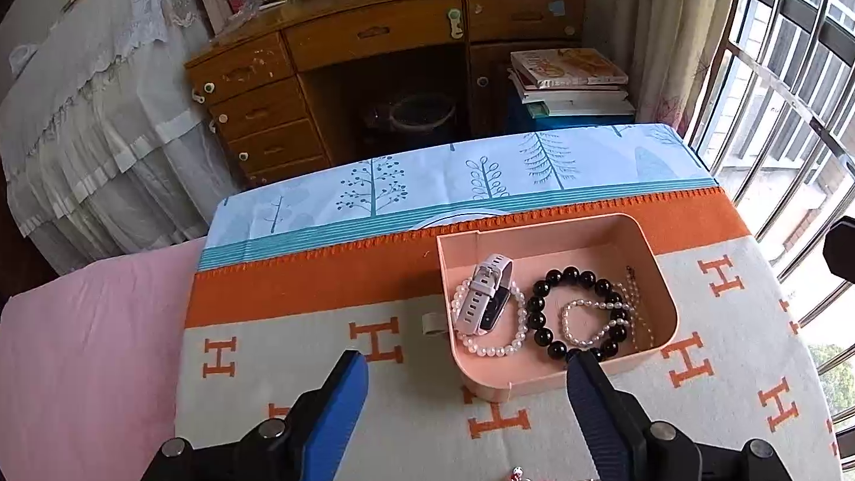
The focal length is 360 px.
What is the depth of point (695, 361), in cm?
26.5
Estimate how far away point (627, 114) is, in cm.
75.7
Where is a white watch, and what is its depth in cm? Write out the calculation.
Pixel: (489, 287)
Edge pixels: (472, 334), (501, 255)
Size in the image = sqrt((501 - 472)^2 + (334 - 255)^2) = 84 px
Real size ≈ 6.3 cm
Depth = focal length * real size / size in the image = 360 * 6.3 / 84 = 27.0 cm
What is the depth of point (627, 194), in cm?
37.5
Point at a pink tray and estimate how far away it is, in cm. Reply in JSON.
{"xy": [601, 244], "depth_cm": 33.4}
